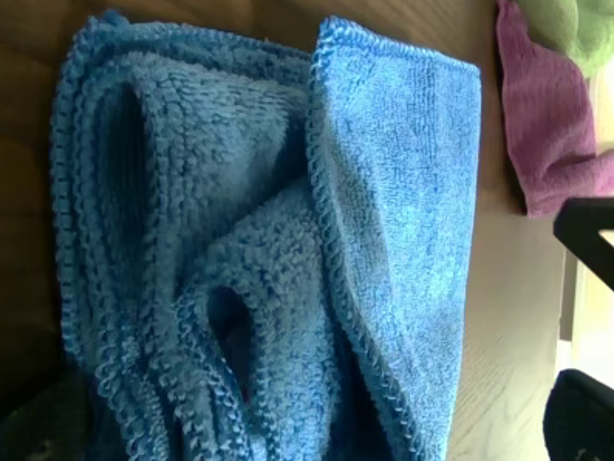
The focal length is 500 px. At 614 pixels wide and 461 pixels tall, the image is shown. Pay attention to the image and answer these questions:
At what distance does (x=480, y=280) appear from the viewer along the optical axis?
1.189 feet

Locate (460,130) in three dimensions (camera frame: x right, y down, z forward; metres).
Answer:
(0.055, -0.036, 0.178)

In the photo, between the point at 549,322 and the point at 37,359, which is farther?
the point at 549,322

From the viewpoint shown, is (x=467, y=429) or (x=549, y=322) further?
(x=549, y=322)

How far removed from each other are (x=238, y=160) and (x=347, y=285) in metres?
0.037

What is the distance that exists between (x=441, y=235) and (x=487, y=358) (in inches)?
10.55

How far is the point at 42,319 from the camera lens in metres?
0.092

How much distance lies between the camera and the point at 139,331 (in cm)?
9.3

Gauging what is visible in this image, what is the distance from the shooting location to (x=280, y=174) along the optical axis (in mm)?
113

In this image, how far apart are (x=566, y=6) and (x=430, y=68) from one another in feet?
0.904

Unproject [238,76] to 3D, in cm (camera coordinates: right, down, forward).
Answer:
(-1.6, -3.6, 11.5)

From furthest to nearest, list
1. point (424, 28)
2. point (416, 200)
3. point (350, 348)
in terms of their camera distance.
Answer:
1. point (424, 28)
2. point (416, 200)
3. point (350, 348)

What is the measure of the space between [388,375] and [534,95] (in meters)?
0.328

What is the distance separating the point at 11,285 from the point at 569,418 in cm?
9.9

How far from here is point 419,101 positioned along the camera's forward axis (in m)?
0.157

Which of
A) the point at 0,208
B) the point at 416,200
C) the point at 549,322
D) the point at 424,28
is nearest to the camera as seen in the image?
the point at 0,208

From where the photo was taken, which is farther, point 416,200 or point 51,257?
point 416,200

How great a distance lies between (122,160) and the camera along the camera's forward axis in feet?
0.308

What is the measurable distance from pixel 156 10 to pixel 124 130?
0.107 ft

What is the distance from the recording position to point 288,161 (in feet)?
0.379

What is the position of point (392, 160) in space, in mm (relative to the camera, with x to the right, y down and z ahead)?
(25, -20, 145)

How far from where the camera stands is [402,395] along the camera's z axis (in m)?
0.115

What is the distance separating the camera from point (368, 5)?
0.189 metres
